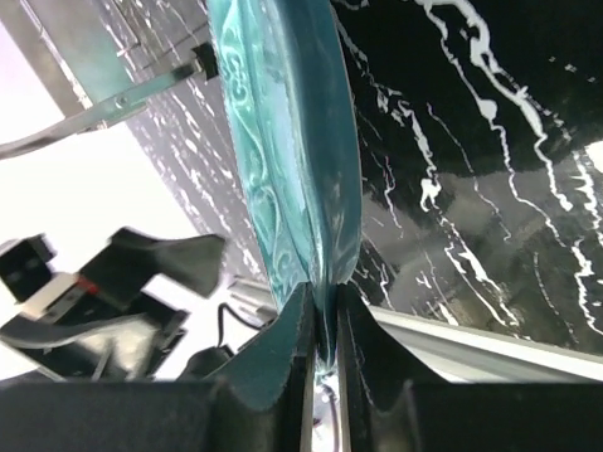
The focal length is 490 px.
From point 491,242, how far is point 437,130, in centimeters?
5.0 cm.
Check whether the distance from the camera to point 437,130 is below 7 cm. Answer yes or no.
No.
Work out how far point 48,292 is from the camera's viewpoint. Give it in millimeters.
401 mm.
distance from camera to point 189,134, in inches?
19.6 in.
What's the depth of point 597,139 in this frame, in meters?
0.127 m.
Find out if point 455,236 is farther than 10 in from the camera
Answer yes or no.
No.
